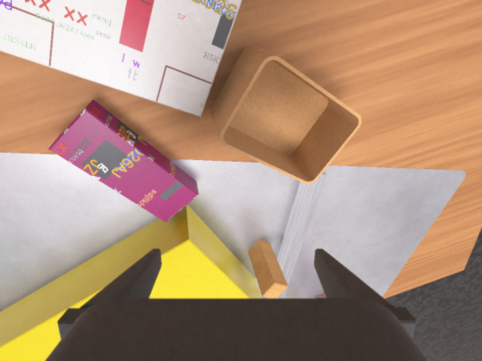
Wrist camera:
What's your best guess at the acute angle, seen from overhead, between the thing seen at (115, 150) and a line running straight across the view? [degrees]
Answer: 50
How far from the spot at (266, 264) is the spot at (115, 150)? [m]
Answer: 0.150
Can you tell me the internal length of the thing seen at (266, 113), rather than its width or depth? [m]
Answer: 0.071
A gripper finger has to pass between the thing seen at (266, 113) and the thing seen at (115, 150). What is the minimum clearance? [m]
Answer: 0.042
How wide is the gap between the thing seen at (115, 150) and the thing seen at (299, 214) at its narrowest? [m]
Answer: 0.084
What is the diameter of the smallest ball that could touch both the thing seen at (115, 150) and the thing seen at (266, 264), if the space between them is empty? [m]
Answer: 0.088
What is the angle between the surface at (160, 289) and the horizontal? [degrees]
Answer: 0
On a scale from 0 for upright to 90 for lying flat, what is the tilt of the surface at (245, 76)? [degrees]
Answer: 0
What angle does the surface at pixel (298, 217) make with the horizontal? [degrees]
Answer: 0
